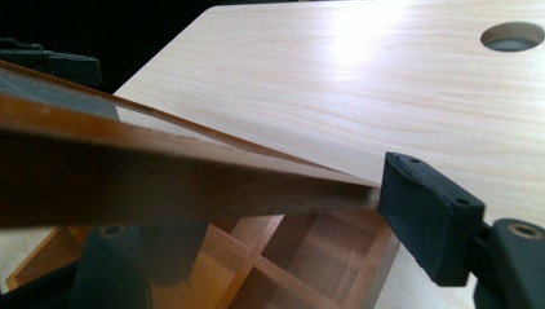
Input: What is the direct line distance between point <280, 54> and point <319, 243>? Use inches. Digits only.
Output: 11.2
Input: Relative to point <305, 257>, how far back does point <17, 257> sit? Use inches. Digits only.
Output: 4.5
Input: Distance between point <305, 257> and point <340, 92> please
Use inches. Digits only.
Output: 7.4
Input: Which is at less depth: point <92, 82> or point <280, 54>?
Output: point <92, 82>
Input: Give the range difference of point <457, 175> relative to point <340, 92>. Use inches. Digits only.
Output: -3.9
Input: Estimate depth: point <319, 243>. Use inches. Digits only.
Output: 8.6
